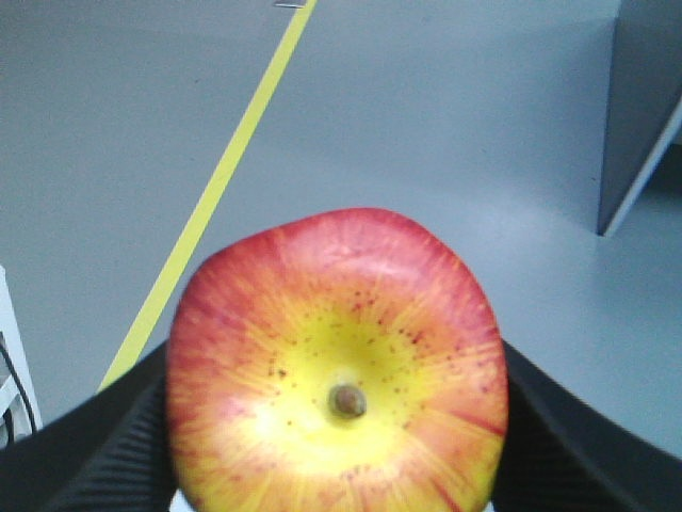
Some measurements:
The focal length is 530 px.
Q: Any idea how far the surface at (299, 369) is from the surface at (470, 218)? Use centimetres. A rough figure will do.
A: ~130 cm
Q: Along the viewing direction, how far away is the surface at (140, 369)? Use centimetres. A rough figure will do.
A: Somewhere near 10 cm.
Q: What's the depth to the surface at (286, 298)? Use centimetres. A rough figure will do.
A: About 10 cm from the camera.
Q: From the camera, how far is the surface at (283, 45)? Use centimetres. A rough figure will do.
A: About 179 cm.
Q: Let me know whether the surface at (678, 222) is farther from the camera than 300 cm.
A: nope
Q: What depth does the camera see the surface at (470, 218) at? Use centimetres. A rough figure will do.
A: Somewhere near 135 cm.
